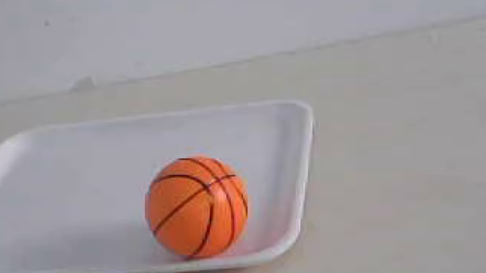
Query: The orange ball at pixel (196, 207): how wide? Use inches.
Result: 2.3
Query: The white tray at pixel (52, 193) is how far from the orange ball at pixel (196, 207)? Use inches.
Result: 7.0
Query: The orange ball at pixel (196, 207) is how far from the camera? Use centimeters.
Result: 41.3
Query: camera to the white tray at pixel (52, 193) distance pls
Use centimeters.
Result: 54.9
